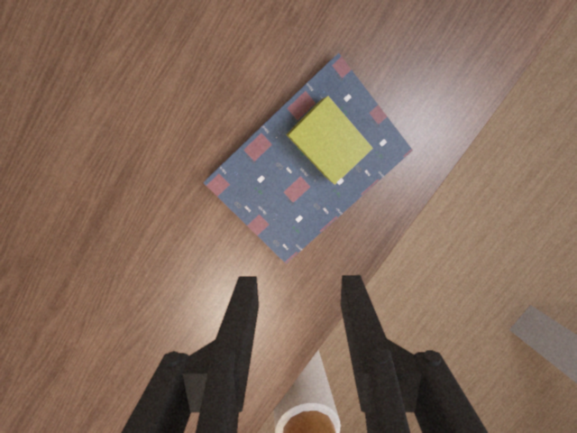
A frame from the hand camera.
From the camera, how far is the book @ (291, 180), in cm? 36.8
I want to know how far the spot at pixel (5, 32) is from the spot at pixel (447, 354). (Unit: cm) 176.5
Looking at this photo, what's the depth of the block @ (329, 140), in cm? 33.1
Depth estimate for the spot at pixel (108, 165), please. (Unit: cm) 35.9
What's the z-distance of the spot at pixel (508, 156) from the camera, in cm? 131.3
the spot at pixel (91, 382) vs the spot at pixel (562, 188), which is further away spot at pixel (562, 188)
